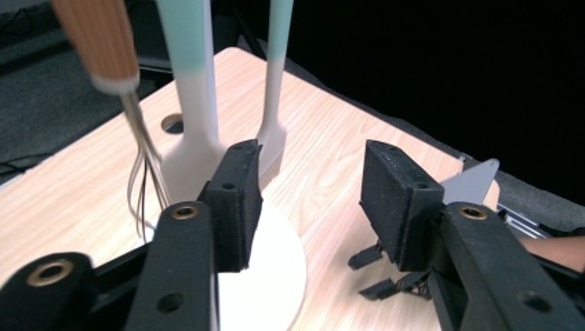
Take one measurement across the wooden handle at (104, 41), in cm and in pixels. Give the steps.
Actual size: about 2.0 cm
Edge pixels: (76, 50), (132, 33)
Size in pixels = sqrt((132 - 76)^2 + (50 - 33)^2) = 59 px
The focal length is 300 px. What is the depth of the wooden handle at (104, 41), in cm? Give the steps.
Distance from the camera = focal length * actual size / size in pixels = 300 * 2.0 / 59 = 10.2 cm
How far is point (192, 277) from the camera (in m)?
0.054
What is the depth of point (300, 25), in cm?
127.4
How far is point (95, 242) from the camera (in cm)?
36.2
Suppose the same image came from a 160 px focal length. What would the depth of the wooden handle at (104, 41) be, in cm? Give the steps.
Distance from the camera = focal length * actual size / size in pixels = 160 * 2.0 / 59 = 5.4 cm
